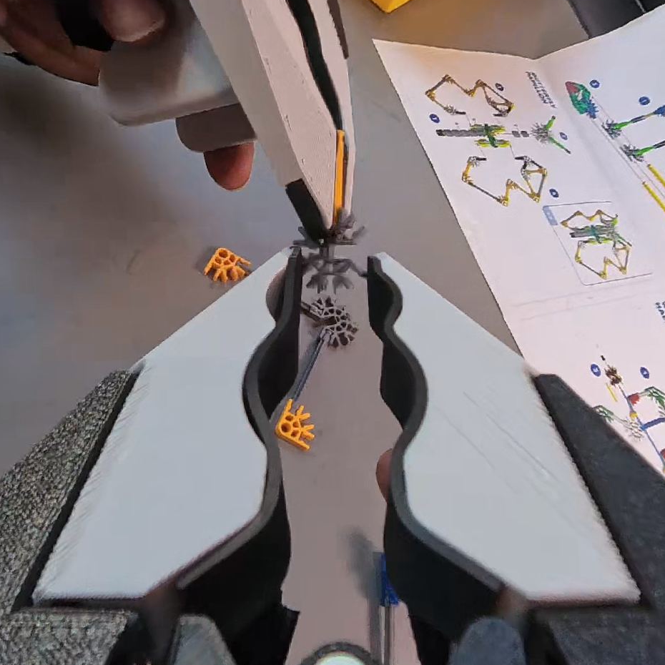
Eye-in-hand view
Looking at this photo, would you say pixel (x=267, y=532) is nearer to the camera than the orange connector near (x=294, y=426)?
Yes
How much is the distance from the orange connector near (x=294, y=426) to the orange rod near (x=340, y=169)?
Roughly 102 mm in a straight line.
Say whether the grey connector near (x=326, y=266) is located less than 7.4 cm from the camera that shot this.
No
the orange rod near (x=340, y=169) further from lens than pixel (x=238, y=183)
No
